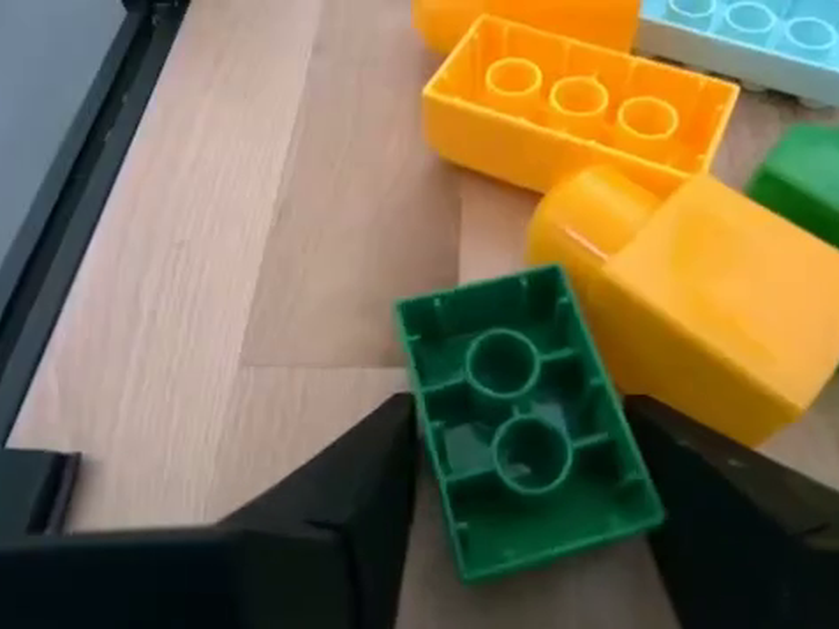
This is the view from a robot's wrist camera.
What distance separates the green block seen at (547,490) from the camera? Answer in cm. about 8.3 cm
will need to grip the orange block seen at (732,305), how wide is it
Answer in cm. about 4.0 cm
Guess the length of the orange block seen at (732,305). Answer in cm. about 5.7 cm
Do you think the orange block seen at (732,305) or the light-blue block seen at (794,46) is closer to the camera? the orange block
